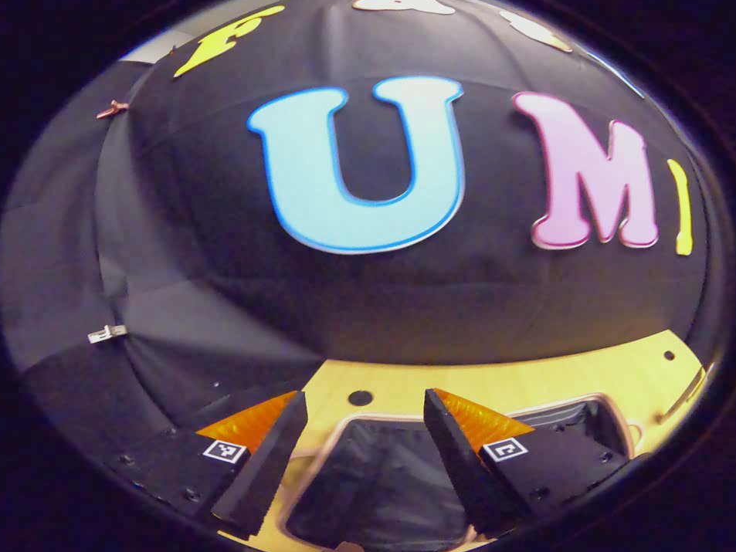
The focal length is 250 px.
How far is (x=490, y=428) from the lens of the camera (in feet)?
0.272

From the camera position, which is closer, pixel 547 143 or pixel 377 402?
pixel 547 143

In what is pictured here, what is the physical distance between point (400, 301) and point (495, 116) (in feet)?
1.146

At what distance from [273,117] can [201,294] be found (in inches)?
16.63

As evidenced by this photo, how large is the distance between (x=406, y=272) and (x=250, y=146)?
32.3cm

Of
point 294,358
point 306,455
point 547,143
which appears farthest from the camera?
point 294,358

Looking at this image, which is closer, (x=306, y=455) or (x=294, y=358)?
(x=306, y=455)

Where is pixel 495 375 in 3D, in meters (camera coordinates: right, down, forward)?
(0.278, 0.244, 0.446)

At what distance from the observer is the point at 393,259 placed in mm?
351

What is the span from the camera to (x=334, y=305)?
1.397 ft

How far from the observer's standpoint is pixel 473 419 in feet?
0.309

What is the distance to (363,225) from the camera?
0.324 meters

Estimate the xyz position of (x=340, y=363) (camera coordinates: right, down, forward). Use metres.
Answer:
(-0.069, 0.246, 0.577)

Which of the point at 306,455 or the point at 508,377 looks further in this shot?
the point at 508,377

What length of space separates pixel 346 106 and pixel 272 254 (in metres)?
0.282

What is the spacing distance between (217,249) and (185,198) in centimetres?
13.7

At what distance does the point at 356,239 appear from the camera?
0.336 meters

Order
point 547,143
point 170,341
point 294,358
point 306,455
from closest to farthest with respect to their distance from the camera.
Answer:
point 547,143 < point 306,455 < point 170,341 < point 294,358

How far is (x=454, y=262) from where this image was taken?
336mm

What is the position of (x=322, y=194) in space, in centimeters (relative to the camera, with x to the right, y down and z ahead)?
(-6.1, -12.5, 31.1)

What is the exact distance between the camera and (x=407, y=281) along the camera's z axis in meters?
0.369

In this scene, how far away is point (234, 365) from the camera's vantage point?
1.604 ft

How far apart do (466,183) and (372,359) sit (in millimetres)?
432
